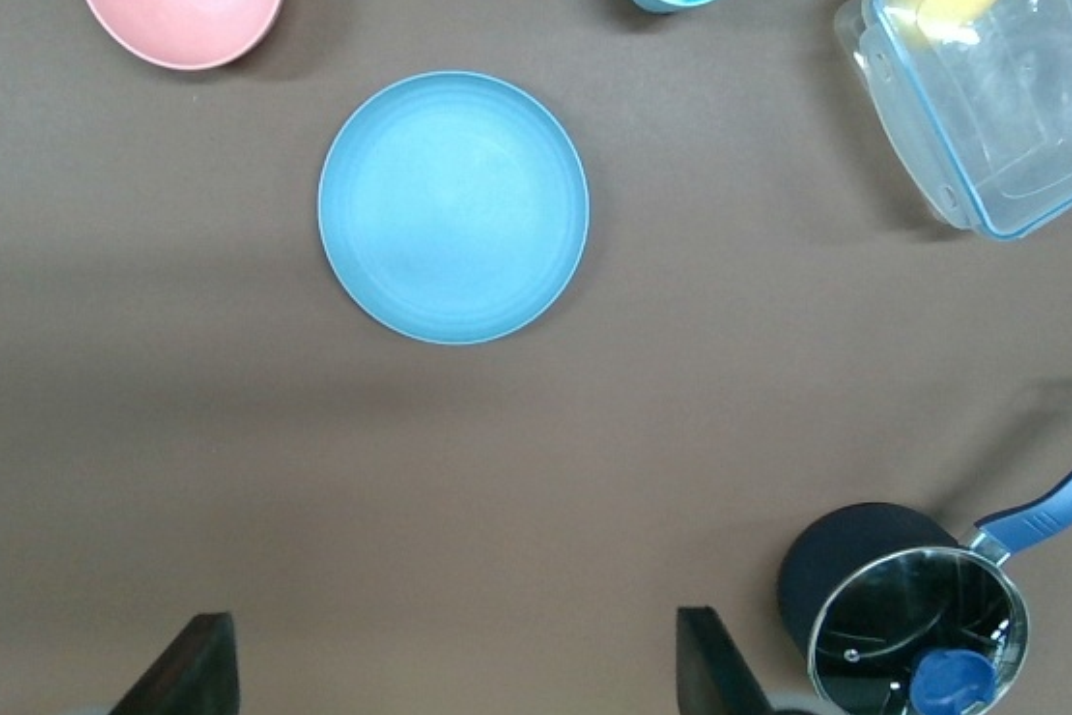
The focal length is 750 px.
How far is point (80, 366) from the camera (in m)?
0.593
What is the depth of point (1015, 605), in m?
0.560
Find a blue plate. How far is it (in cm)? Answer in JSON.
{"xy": [454, 205], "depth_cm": 56.6}
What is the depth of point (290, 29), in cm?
53.5
